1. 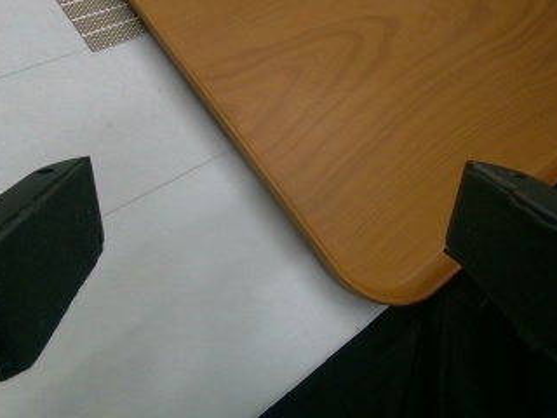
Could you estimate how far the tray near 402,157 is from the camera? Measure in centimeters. 21.5 centimeters.
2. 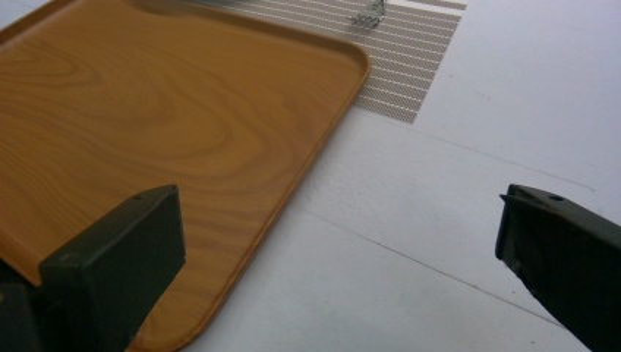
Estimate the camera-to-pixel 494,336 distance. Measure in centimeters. Roughly 15.9 centimeters.
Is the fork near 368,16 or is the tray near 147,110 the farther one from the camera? The fork is further away.
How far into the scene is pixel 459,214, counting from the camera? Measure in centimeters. Depth: 19.5 centimeters.
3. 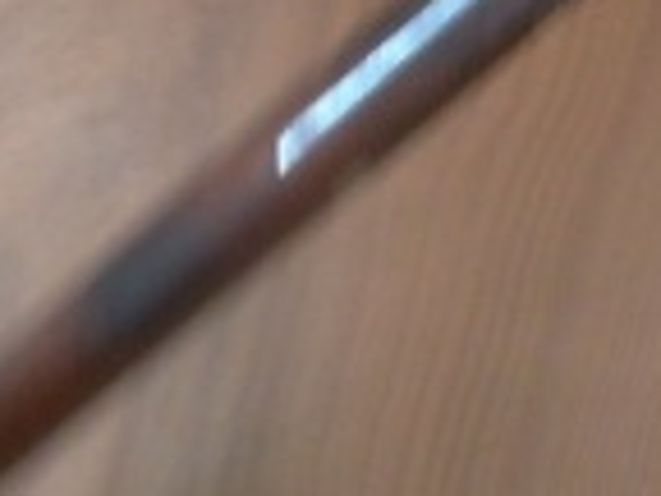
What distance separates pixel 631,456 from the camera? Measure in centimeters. Roughly 18.3 centimeters from the viewpoint.
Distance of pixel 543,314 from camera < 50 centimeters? Yes.
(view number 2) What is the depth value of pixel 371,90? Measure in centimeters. Somewhere near 25.6 centimeters.
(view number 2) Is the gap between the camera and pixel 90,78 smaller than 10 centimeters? No.
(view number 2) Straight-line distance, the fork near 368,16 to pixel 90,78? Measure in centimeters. I'd say 26.9 centimeters.
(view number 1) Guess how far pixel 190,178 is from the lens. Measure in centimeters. It's about 18.3 centimeters away.
